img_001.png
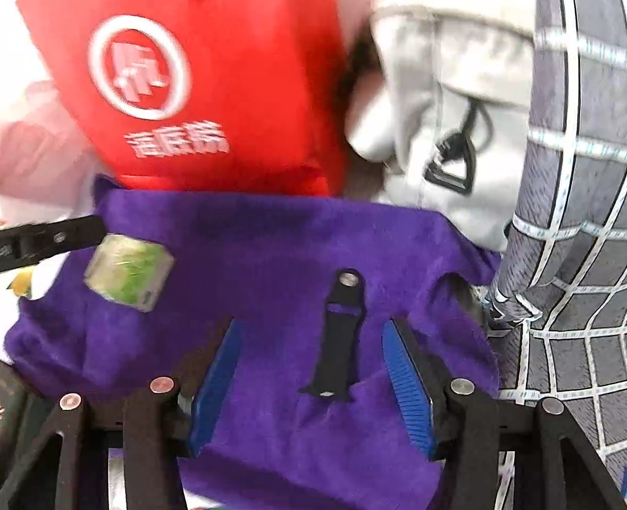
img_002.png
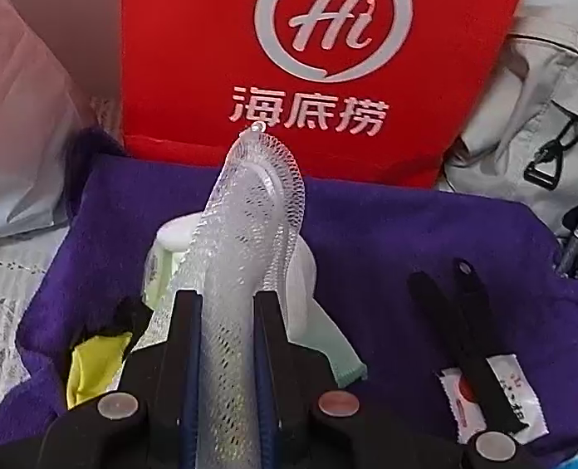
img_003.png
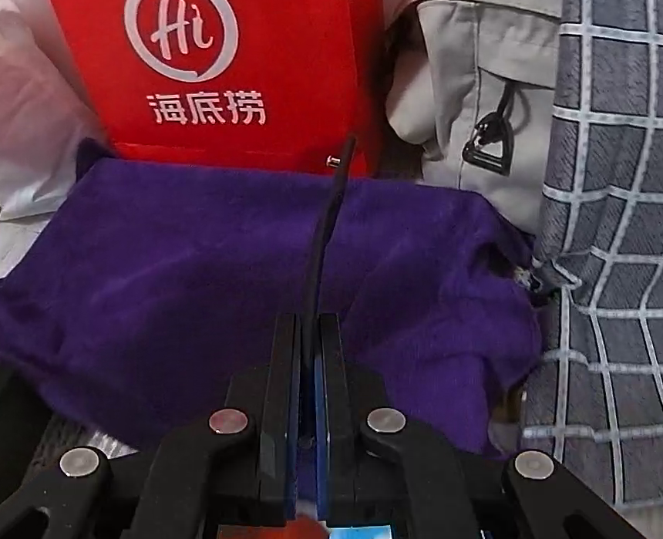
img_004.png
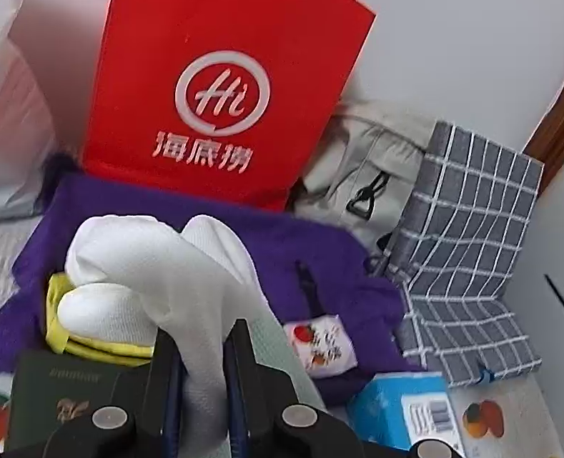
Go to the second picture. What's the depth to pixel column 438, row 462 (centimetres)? 7.3 centimetres
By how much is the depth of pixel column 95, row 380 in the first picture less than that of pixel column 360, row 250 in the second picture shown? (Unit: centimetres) 15.0 centimetres
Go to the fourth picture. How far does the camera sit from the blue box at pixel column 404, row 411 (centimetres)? 34.0 centimetres
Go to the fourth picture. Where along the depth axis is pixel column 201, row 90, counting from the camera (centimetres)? 37.1 centimetres
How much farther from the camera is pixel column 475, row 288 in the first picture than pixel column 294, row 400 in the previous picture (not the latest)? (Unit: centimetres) 11.6 centimetres
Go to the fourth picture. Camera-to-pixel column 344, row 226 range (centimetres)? 52.6 centimetres
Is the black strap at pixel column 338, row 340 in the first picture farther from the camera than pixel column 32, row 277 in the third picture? no
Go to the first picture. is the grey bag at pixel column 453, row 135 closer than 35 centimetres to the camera yes
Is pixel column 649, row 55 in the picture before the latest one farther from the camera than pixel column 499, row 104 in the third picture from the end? no
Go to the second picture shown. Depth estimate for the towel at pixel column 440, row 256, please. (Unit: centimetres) 36.9 centimetres
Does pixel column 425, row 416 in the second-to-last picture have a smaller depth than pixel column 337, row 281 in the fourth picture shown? yes
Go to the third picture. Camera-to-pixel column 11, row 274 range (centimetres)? 31.0 centimetres
